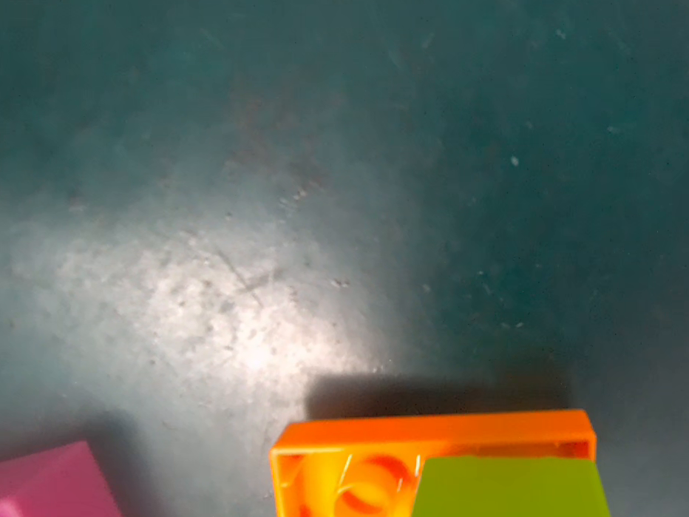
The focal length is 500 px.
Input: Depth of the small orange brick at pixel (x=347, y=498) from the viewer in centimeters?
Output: ~10.4 centimeters.
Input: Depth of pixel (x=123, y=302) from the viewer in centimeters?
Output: ~12.3 centimeters.
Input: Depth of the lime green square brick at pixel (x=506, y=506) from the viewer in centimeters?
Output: ~7.4 centimeters.
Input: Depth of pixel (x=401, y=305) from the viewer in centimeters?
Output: ~11.0 centimeters.
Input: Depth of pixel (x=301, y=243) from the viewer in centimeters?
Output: ~11.2 centimeters.
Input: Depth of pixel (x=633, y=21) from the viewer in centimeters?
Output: ~8.8 centimeters.
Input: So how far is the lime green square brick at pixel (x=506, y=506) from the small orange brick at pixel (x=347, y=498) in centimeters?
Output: ~3.9 centimeters.
